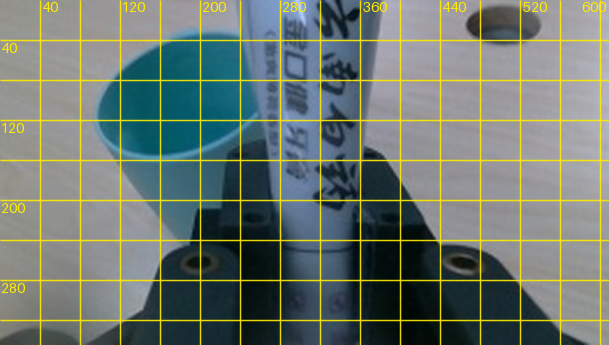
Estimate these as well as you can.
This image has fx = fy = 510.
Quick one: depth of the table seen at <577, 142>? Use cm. 29.8 cm.
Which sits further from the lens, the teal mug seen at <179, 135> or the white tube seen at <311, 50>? The teal mug.
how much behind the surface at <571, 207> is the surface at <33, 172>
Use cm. 7.7 cm.
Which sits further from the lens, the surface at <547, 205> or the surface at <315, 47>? The surface at <547, 205>.
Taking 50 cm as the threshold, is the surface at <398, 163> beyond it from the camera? No.
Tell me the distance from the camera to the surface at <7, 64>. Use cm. 45.5 cm.
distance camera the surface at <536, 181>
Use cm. 28.5 cm.
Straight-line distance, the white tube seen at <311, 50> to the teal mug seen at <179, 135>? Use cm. 22.5 cm.
